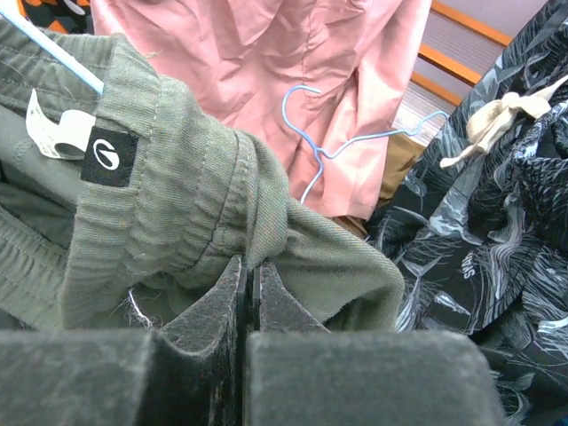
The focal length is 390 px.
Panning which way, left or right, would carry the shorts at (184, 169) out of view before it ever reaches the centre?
right
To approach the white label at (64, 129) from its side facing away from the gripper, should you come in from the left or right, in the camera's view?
left
